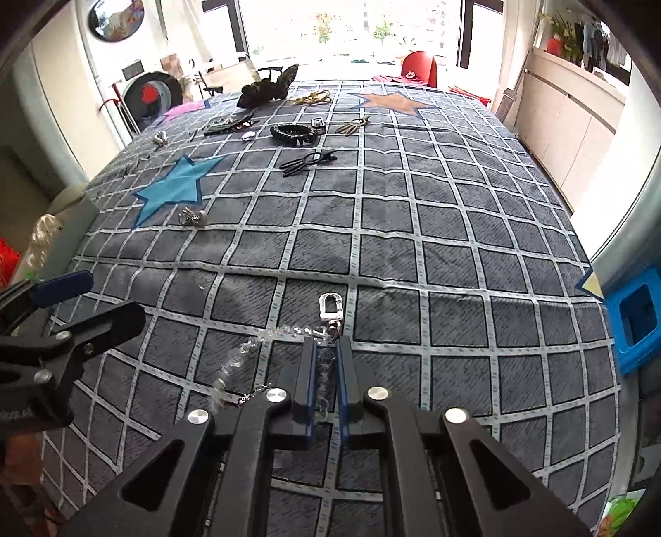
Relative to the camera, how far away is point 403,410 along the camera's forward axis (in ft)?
0.223

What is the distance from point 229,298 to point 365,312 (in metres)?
0.082

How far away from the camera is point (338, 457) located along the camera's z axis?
0.324 ft

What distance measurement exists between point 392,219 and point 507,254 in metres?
0.092

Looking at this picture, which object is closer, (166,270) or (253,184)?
(166,270)

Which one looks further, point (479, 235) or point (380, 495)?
point (479, 235)

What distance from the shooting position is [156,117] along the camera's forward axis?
123.4 centimetres

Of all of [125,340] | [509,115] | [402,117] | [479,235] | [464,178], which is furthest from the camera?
[509,115]

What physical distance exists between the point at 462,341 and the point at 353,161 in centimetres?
17.9

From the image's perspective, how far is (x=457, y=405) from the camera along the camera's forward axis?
0.106 meters

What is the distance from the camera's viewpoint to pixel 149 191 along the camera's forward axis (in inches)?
9.30

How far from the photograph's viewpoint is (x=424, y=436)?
0.061 m

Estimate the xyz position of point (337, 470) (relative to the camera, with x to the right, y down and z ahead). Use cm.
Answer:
(0.7, 8.8, 9.5)

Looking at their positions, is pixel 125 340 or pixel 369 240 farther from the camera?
pixel 369 240

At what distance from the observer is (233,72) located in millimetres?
1189

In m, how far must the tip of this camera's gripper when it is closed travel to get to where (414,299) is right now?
0.059

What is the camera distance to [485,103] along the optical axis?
112.6 cm

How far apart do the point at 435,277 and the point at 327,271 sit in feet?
0.220

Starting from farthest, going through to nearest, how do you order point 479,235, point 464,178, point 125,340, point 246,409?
point 464,178 > point 479,235 > point 125,340 > point 246,409

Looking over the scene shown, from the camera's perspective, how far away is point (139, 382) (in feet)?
0.398

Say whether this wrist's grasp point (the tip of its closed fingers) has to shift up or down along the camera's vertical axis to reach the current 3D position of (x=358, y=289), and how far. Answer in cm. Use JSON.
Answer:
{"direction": "up", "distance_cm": 3.2}

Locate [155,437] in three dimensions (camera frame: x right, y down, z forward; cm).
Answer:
(-9.8, 9.0, 10.3)

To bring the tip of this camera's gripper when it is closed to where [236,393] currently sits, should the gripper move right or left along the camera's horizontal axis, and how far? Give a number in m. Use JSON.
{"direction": "left", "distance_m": 0.047}

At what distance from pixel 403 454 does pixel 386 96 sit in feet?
1.541

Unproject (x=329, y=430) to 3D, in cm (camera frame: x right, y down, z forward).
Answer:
(0.3, 7.0, 10.7)

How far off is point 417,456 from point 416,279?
11.2cm

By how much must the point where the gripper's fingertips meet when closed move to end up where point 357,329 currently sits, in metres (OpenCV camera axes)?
(0.017, -0.011, 0.004)
